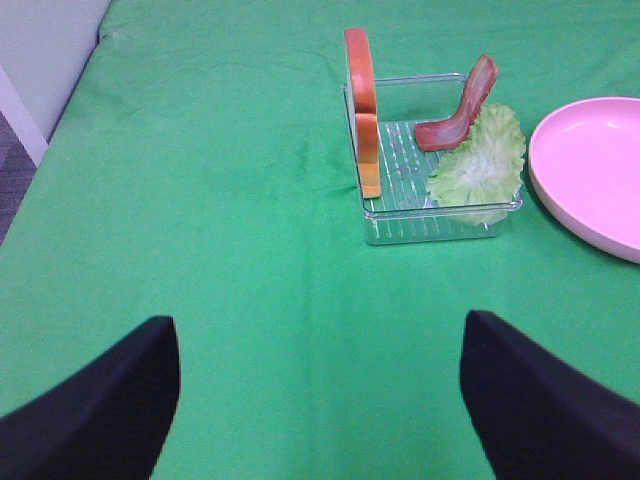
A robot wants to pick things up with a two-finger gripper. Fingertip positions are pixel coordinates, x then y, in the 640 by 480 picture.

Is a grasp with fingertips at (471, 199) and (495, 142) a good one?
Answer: No

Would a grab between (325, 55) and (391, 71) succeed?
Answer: Yes

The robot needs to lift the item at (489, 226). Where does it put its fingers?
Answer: [[431, 148], [535, 155]]

